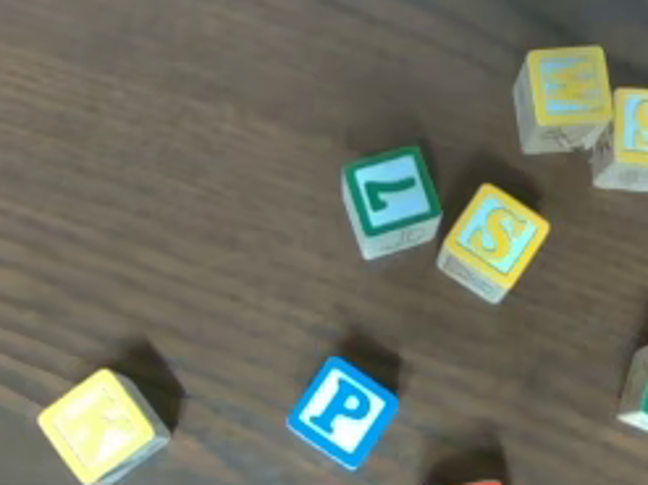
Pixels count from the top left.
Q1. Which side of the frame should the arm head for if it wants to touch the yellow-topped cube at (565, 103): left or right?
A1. right

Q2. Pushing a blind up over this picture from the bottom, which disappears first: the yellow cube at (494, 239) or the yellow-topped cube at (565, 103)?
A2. the yellow cube

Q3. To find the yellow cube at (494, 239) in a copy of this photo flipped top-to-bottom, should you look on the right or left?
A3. right

